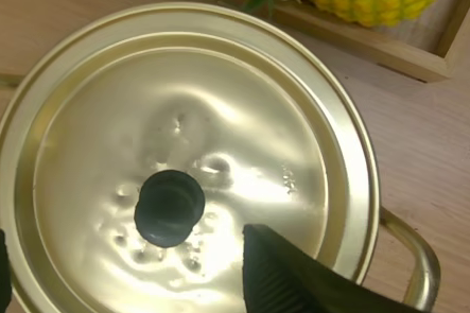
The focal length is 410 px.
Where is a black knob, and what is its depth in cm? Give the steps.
Location: (170, 208)
Edges: (140, 189), (194, 225)
Apparent span = sqrt((194 - 140)^2 + (225 - 189)^2) = 65 px
Physical span: about 2.5 cm
Distance = focal length * physical span / apparent span = 410 * 2.5 / 65 = 15.8 cm
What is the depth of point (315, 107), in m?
0.17
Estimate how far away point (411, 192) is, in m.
0.24
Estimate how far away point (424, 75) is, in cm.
22.1
